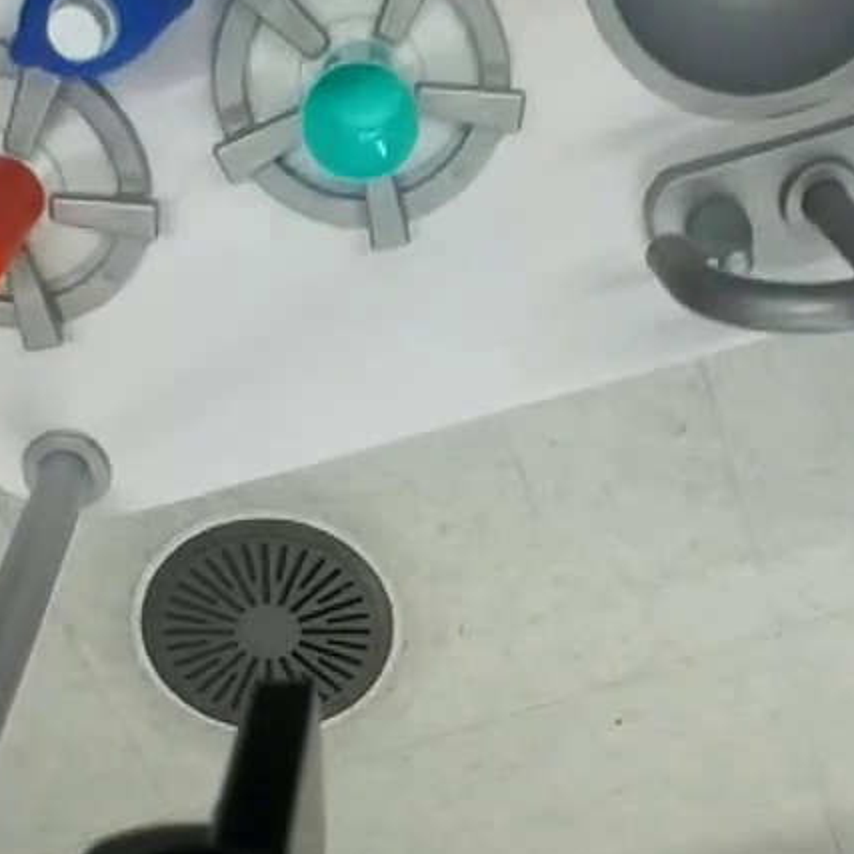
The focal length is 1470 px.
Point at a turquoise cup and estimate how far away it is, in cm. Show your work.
Location: (361, 121)
Edges: (329, 59), (388, 177)
Apparent size = √((388 − 329)² + (177 − 59)²) = 132 px
Physical size ≈ 5.0 cm
Depth = focal length × physical size ÷ apparent size = 1470 × 5.0 ÷ 132 = 55.7 cm
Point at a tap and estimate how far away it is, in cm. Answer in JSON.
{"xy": [783, 311], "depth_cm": 54.2}
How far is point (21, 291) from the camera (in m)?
0.668
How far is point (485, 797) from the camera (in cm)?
140.6
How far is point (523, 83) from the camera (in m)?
0.649
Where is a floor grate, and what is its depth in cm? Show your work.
Location: (267, 617)
Edges: (138, 625), (394, 614)
Apparent size = √((394 − 138)² + (625 − 614)²) = 256 px
Physical size ≈ 22.5 cm
Depth = focal length × physical size ÷ apparent size = 1470 × 22.5 ÷ 256 = 129.2 cm
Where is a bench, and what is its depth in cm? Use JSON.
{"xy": [443, 327], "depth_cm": 70.4}
